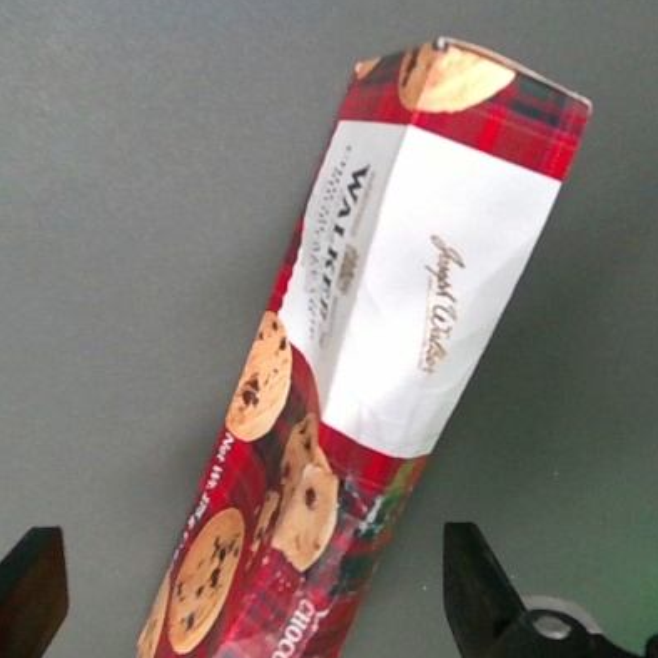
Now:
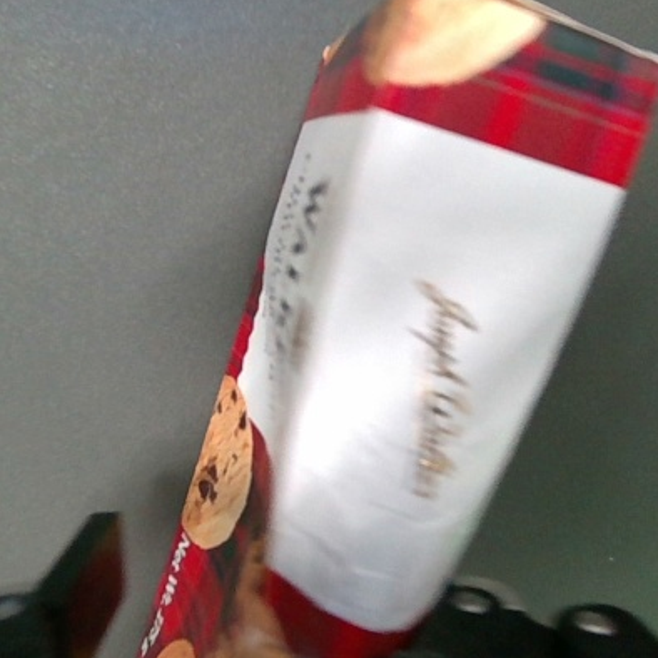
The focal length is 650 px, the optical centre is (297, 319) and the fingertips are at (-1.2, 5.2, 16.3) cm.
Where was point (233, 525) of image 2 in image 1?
[274, 420]
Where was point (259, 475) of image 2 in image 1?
[298, 380]
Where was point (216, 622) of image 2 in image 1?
[262, 486]
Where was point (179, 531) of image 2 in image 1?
[223, 432]
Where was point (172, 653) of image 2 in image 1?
[220, 519]
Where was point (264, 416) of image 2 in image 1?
[304, 337]
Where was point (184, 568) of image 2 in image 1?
[229, 458]
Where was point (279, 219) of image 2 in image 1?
[321, 193]
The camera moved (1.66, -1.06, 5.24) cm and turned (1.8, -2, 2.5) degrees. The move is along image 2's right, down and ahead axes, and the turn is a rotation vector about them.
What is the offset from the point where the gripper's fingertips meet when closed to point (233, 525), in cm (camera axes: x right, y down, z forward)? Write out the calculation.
Match in image 1: (274, 420)
Lens distortion: small
Corrected for the turn = (274, 420) rotated by (-1.8, 2, -2.5) degrees = (302, 441)
Shift in y = 441 − 525 = -84 px
Pixels from centre = 441 − 319 = 122 px
Depth = (focal length × move down − pixels from centre × move ahead) / shift = (650 × (-1.06) − 122 × 5.24) / (-84) = (-689 − 639.28) / (-84) = -1328.28 / (-84) = 15.8 cm
Right of the camera = (x − centre x) × depth / focal length = (233 − 297) × 15.8 / 650 = -1.6 cm
Down from the camera = (y − centre y) × depth / focal length = (525 − 319) × 15.8 / 650 = 5.0 cm
Offset = (right, down, depth) − fingertips = (-1.6, 5.0, 15.8) − (-1.2, 5.2, 16.3) = (-0.4, -0.2, -0.5) cm
Would closing now pinch that exact spot? yes
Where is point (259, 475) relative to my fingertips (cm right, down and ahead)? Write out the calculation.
Match in image 1: (298, 380)
Lens distortion: small
Corrected for the turn = (298, 380) rotated by (-1.8, 2, -2.5) degrees = (324, 400)
Shift in y = 400 − 475 = -75 px
Pixels from centre = 400 − 319 = 81 px
Depth = (focal length × move down − pixels from centre × move ahead) / shift = (650 × (-1.06) − 81 × 5.24) / (-75) = (-689 − 424.44) / (-75) = -1113.44 / (-75) = 14.8 cm
Right of the camera = (x − centre x) × depth / focal length = (259 − 297) × 14.8 / 650 = -0.9 cm
Down from the camera = (y − centre y) × depth / focal length = (475 − 319) × 14.8 / 650 = 3.6 cm
Offset = (right, down, depth) − fingertips = (-0.9, 3.6, 14.8) − (-1.2, 5.2, 16.3) = (0.3, -1.6, -1.5) cm
Would closing now pinch that exact spot? no
